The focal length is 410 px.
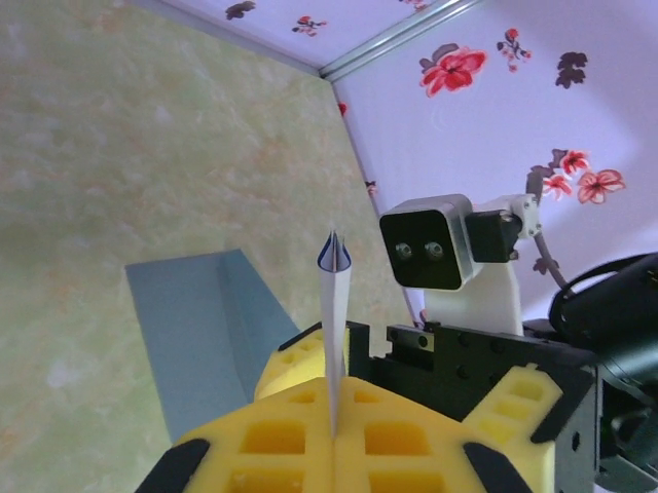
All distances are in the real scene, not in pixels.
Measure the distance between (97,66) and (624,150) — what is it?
29.57 inches

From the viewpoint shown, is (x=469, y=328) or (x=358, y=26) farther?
(x=358, y=26)

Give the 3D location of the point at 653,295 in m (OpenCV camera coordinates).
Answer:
(0.155, 0.023, 0.191)

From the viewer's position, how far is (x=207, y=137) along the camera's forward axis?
437 millimetres

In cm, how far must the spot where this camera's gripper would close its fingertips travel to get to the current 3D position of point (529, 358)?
9.8

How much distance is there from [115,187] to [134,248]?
0.05m

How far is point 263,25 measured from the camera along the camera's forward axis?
584 millimetres

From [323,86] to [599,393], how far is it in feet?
2.37

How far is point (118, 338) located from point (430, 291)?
22.7 centimetres

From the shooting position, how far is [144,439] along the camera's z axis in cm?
28.6

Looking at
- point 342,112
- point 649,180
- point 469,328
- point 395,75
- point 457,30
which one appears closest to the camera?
point 469,328

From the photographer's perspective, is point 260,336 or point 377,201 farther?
point 377,201

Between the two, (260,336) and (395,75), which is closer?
(260,336)

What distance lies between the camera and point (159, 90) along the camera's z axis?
1.301ft

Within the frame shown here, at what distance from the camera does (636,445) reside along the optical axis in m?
0.22

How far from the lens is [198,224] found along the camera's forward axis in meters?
0.39

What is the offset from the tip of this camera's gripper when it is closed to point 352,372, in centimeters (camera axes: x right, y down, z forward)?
(1.1, 3.7, 11.8)

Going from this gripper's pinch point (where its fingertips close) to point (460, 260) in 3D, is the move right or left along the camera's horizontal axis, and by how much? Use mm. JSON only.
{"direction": "right", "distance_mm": 56}

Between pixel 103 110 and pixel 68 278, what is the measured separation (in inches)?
5.86

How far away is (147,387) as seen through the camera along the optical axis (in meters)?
0.30

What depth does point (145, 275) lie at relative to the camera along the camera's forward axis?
1.065 feet

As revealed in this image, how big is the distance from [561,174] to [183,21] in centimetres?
63.7

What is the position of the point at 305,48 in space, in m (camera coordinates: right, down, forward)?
(-0.040, -0.345, 0.701)

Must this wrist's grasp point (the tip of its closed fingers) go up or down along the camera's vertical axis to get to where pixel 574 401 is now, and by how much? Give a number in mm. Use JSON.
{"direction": "down", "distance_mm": 18}

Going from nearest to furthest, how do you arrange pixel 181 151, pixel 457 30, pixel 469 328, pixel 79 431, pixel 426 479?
pixel 426 479 < pixel 469 328 < pixel 79 431 < pixel 181 151 < pixel 457 30

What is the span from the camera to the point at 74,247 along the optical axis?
0.28m

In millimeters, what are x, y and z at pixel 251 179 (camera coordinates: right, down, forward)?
(-93, -80, 484)
